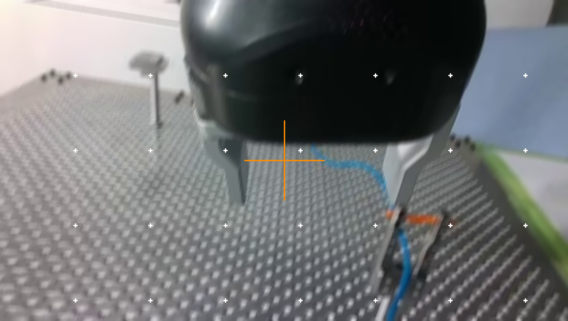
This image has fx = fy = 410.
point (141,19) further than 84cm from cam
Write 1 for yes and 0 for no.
1
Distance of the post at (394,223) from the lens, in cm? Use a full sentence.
The post at (394,223) appears at a camera distance of 23.4cm.
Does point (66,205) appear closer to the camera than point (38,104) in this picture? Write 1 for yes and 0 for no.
1
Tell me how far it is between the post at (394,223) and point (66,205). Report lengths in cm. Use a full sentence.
The segment joining the post at (394,223) and point (66,205) has a length of 37.2cm.
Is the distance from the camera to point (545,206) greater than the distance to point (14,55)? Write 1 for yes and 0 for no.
0
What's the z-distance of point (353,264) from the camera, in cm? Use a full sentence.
Looking through the camera, point (353,264) is about 43.5cm away.
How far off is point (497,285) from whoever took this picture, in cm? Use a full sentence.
In camera coordinates, point (497,285) has a depth of 44.0cm.
